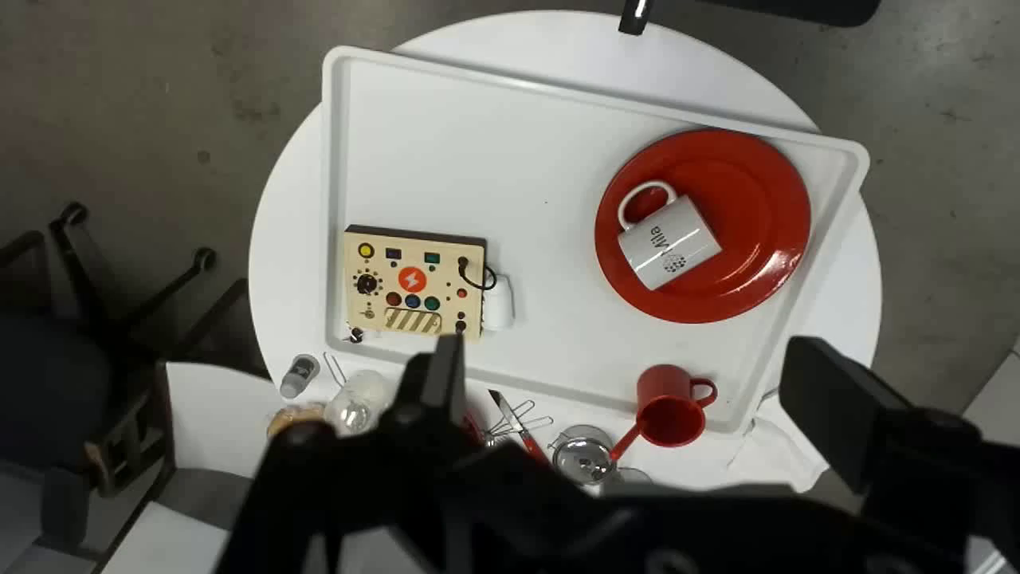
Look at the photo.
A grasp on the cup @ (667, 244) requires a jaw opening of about 10 cm.
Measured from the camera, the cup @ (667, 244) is 69 cm away.
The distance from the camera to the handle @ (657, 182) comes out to 71 cm.
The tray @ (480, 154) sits 75 cm from the camera.
